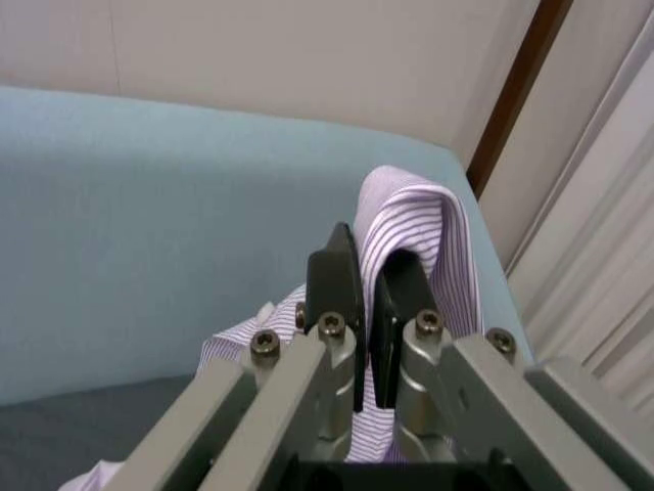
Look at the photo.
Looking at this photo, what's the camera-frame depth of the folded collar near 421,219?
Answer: roughly 0.126 m
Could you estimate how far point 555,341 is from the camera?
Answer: roughly 1.018 m
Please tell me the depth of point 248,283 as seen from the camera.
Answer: roughly 0.620 m
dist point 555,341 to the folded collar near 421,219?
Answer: roughly 1.143 m
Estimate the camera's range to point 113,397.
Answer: roughly 0.601 m
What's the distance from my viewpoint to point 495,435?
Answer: roughly 0.069 m
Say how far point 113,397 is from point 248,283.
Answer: roughly 0.288 m
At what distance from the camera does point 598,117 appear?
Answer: roughly 0.846 m
